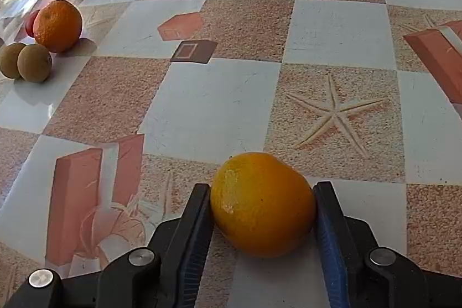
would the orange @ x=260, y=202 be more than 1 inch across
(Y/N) Y
